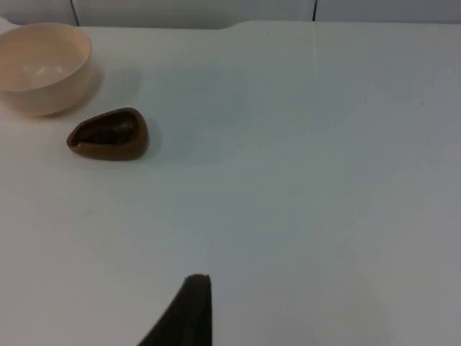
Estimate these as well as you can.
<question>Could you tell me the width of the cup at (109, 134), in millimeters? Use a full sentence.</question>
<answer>The estimated width of the cup at (109, 134) is 62 millimeters.</answer>
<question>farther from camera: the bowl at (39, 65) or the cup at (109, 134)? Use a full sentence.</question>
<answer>Between the cup at (109, 134) and the bowl at (39, 65), the one that lies farther from the camera is the bowl.</answer>
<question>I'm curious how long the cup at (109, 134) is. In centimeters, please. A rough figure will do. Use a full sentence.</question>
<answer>The estimated length of the cup at (109, 134) is 9 centimeters.</answer>
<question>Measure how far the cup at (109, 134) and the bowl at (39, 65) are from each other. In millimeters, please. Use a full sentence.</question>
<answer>The estimated distance from the bowl at (39, 65) to the cup at (109, 134) is 187 millimeters.</answer>
